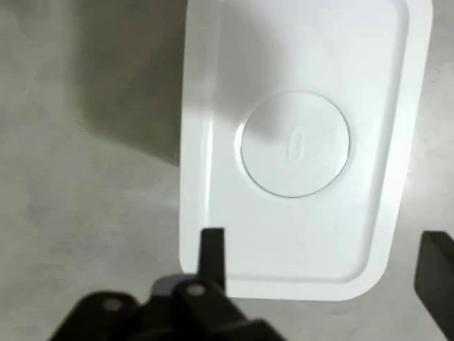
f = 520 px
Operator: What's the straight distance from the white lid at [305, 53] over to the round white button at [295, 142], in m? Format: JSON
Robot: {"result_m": 0.04}
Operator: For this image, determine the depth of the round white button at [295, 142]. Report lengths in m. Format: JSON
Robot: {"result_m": 0.24}
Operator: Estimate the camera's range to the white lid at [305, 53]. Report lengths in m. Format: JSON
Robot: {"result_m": 0.22}
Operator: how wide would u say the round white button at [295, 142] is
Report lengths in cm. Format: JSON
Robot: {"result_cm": 5}
